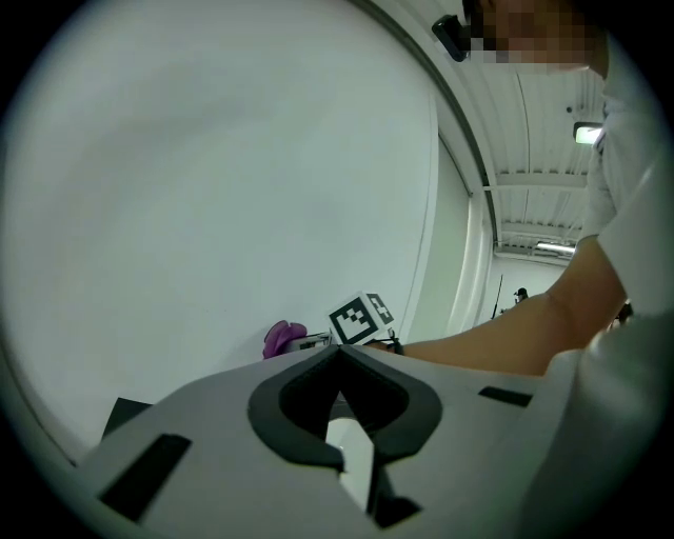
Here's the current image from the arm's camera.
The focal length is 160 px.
- Say the depth of the cloth at pixel <282, 338>.
- About 253 millimeters
- is pixel <353, 197> nearer to camera compared to pixel <452, 215>
- Yep
- Compare the depth of pixel <235, 165> and pixel <436, 299>; which is closer to the camera?
- Pixel <235, 165>
